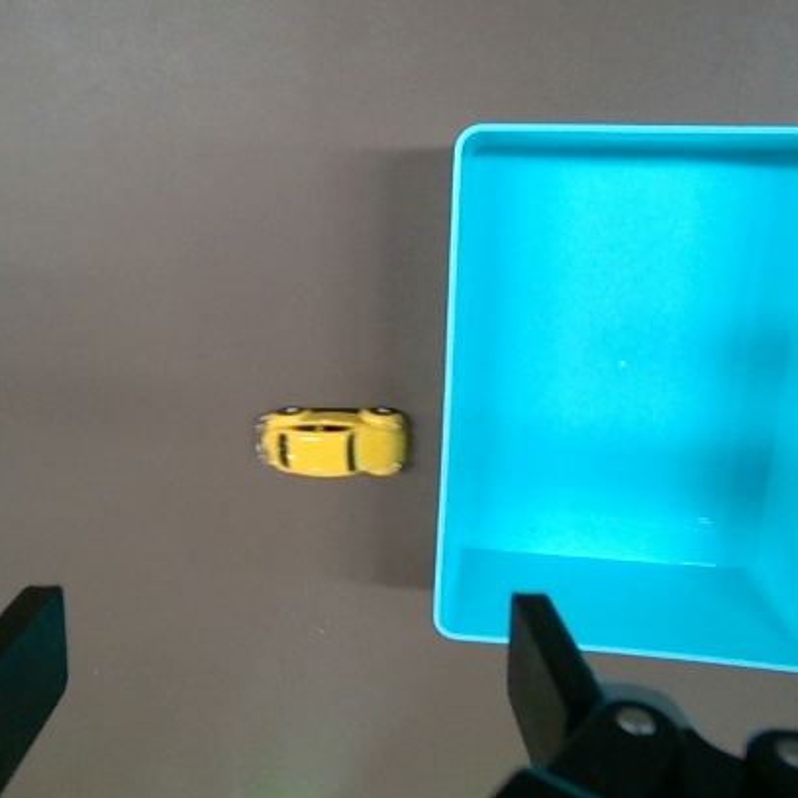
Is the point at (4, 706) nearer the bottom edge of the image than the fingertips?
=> Yes.
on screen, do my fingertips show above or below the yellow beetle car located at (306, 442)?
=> Below.
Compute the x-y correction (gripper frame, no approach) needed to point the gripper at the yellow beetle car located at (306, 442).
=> Left 1 cm, down 6 cm.
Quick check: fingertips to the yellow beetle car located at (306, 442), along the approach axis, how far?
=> 38 cm.
